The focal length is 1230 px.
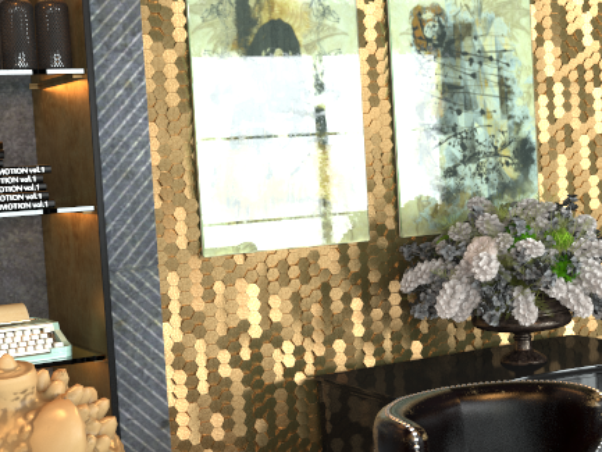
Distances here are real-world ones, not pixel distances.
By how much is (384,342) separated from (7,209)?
5.47ft

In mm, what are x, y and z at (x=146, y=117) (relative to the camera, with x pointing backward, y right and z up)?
(-4203, -517, 365)

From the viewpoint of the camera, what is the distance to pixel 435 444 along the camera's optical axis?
7.93ft

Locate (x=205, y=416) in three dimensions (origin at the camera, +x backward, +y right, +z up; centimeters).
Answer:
(-462, -36, -71)

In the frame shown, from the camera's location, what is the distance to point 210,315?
4621 mm

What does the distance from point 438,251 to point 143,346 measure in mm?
1228

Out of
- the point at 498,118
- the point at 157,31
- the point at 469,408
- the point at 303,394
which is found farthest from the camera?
the point at 498,118

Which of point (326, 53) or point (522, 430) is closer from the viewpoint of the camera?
point (522, 430)

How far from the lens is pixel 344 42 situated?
190 inches

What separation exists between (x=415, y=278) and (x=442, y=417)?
220 centimetres

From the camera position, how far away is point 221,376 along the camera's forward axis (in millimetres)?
4641

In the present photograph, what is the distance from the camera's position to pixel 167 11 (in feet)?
14.8

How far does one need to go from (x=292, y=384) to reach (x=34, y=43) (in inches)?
64.3

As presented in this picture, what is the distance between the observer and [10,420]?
0.99m

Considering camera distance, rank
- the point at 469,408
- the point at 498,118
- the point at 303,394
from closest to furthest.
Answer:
1. the point at 469,408
2. the point at 303,394
3. the point at 498,118

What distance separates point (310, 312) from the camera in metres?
4.81

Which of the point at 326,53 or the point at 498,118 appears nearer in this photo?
the point at 326,53

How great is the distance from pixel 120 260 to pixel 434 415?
1965 mm

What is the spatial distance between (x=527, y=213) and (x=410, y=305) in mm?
578

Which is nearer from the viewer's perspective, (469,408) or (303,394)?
(469,408)

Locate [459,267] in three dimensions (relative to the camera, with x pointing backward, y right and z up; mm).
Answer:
(-4553, 590, -155)

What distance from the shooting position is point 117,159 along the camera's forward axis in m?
4.16

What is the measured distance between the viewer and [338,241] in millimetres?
4825
